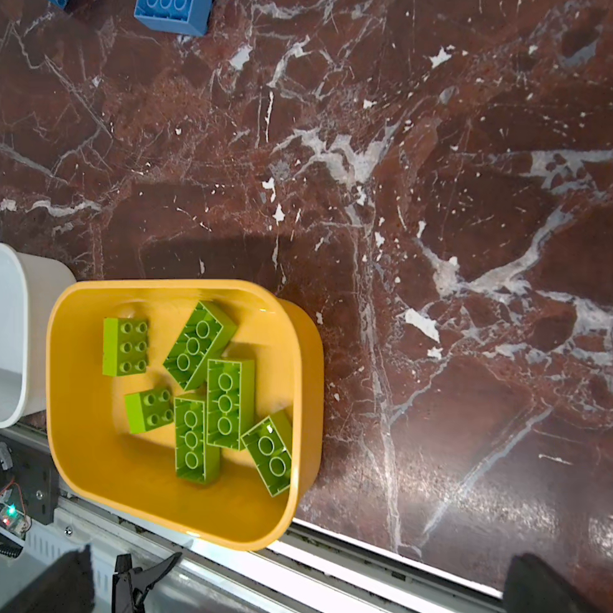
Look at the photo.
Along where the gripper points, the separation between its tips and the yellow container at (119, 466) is 22.5 cm.
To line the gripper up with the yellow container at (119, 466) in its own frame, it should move 15.1 cm to the left and 18.3 cm down.
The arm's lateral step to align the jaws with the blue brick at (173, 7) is 9.2 cm to the left.
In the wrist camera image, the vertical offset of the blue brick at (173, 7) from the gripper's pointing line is 15.3 cm up.
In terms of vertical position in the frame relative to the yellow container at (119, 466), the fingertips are further down.
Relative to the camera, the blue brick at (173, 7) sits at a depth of 34.3 cm.
